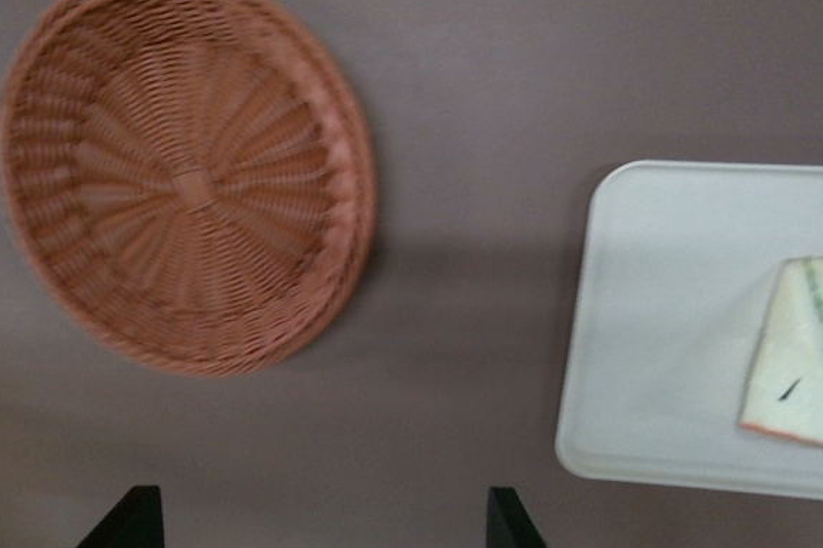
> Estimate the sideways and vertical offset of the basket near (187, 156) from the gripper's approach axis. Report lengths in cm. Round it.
The gripper should go 13 centimeters to the left and 13 centimeters up.
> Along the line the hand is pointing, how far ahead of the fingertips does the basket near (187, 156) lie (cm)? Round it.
31 centimeters more.
